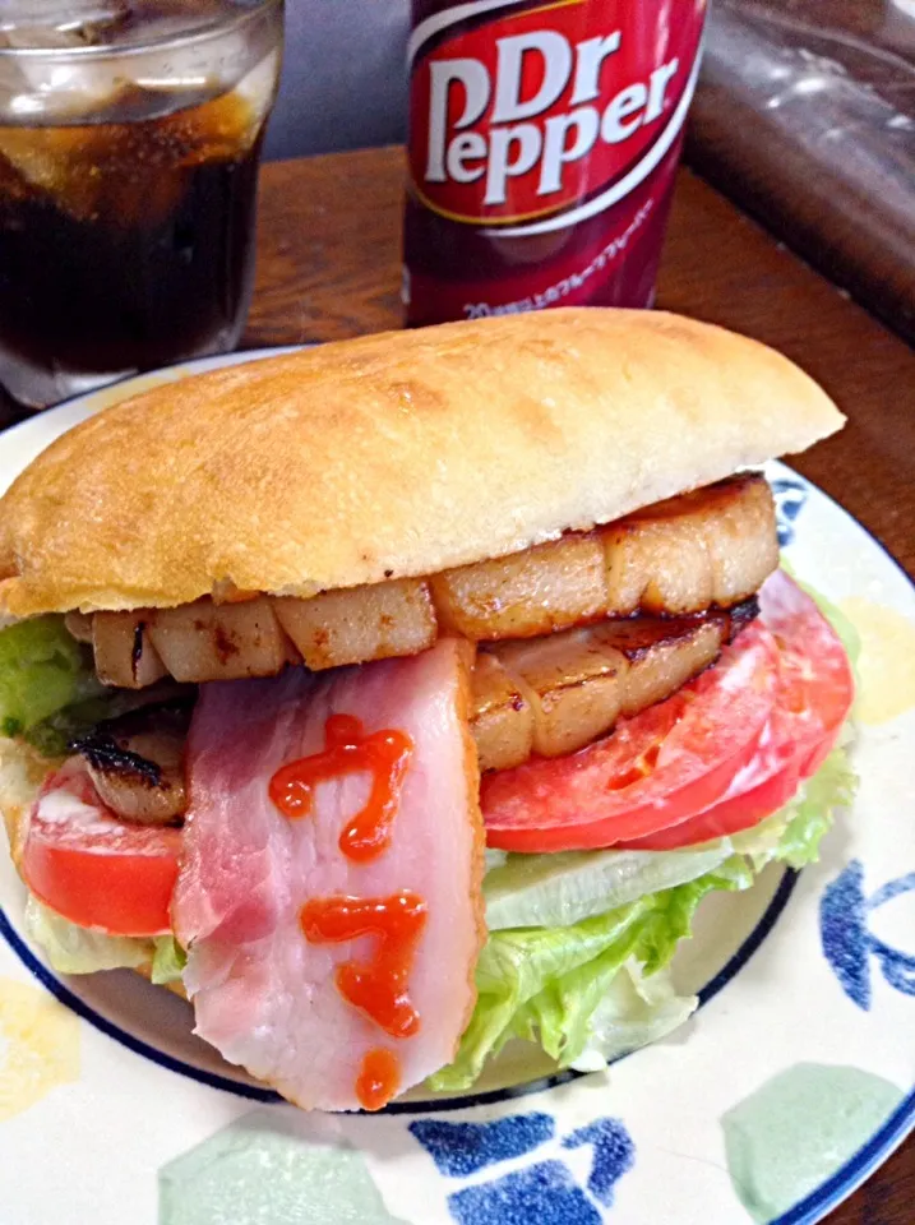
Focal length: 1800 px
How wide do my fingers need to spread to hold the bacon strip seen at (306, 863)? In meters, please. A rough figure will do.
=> 0.05
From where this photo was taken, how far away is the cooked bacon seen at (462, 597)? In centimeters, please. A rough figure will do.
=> 28
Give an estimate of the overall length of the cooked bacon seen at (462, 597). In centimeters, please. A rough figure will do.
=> 11
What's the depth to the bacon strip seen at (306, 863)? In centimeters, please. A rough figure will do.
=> 28
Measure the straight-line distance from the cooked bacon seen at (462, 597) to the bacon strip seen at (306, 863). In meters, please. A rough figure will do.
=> 0.05
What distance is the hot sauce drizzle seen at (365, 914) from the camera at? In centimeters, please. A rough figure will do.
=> 28
